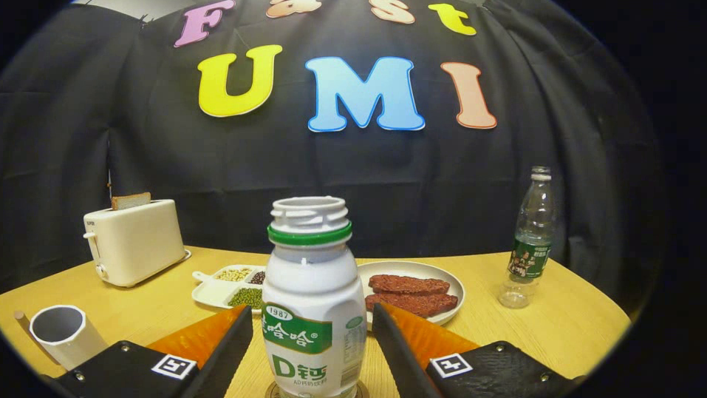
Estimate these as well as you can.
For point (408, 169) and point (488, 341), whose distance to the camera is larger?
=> point (408, 169)
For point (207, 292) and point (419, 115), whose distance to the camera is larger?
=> point (419, 115)
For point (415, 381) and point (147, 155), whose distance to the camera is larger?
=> point (147, 155)
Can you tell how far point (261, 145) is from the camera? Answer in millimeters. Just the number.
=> 718
